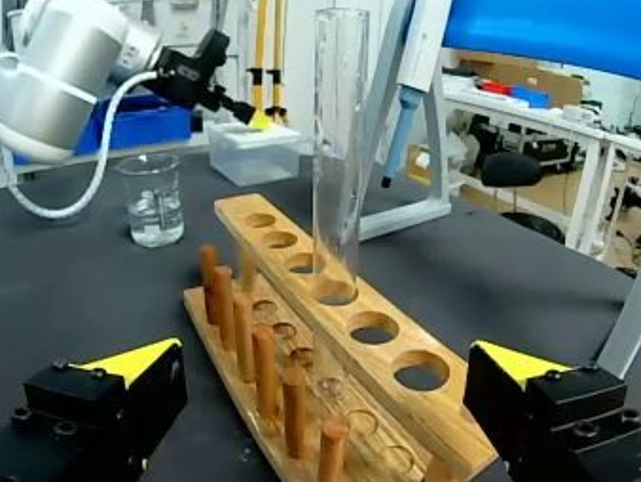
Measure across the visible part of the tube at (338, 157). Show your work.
Actual span ≈ 1.9 cm
Edge pixels: (313, 156), (361, 158)
Span in the image = √((361 - 313)² + (158 - 156)²) = 48 px
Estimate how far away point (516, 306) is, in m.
0.310
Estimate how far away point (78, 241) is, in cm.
38.2
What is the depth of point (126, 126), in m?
1.531
